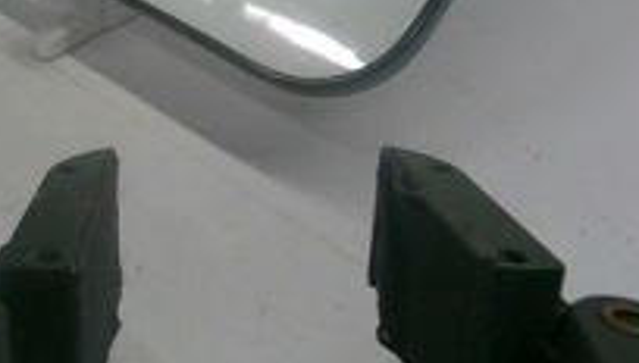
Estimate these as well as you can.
Input: From this vantage point, how far off is the spot at pixel 36,251? Give it in centimetres. No need to be exact. Tell me briefly.
Output: I'd say 7 centimetres.
Input: Give the depth of the spot at pixel 521,104 relative to the camera. Give it in centimetres. No need to be exact. Tell me briefly.
Output: 24 centimetres, roughly.
Input: Tell me the distance from the camera to the spot at pixel 452,286. Give it in centimetres. No need to be exact. Tell me briefly.
Output: I'd estimate 8 centimetres.
Input: What distance is there between the spot at pixel 186,61 and the spot at pixel 292,154? Give it in centimetres. No need to be exact. Tell me briefly.
Output: Roughly 5 centimetres.
Input: how far away is the spot at pixel 452,286 from the spot at pixel 36,251
Give it in centimetres. No need to be exact. Tell me briefly.
Output: About 5 centimetres.
Input: Can you tell me which is farther away, the spot at pixel 186,61 or the spot at pixel 521,301? Tell me briefly.
Output: The spot at pixel 186,61 is deeper.
Input: How far is the spot at pixel 292,154 from me, looking through this camera? Give it in centimetres. No need to be exact. Tell me briefly.
Output: Maybe 21 centimetres.
Input: distance from camera to the spot at pixel 164,57? Give it in centimetres. No need to be exact. Tell me briefly.
Output: 23 centimetres or so.
